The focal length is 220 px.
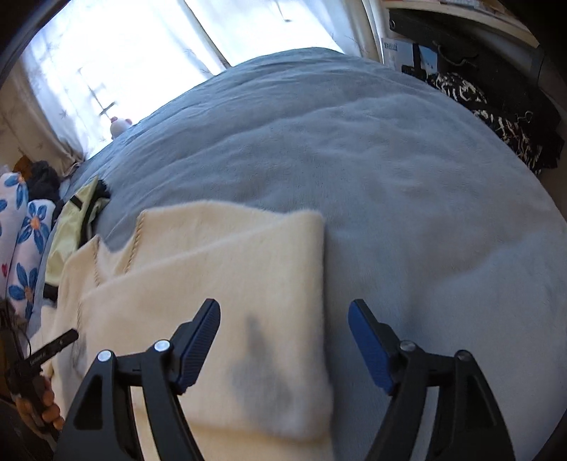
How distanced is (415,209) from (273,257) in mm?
147

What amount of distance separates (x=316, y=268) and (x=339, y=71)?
52.6 centimetres

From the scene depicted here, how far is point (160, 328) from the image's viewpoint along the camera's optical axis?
181mm

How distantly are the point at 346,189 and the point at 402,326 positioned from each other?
0.148 m

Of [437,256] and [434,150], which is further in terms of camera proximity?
[434,150]

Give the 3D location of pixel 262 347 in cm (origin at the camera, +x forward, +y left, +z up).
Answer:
(14.9, 1.7, -7.7)

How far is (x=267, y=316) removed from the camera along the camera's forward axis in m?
0.160

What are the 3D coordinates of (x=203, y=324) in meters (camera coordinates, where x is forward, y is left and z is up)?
(0.089, 0.037, -0.036)

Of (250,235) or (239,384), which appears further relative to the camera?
(250,235)

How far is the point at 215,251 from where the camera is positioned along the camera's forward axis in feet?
0.693

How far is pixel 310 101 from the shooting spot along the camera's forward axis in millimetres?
356

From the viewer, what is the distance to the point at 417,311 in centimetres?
14.0

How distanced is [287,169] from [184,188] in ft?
0.538

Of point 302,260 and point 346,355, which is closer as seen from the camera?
point 346,355

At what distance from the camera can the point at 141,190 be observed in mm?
357

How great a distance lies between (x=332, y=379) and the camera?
0.433ft

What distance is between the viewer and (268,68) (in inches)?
21.60

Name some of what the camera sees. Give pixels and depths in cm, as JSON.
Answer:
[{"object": "bed cover", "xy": [407, 212], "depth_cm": 18.7}]
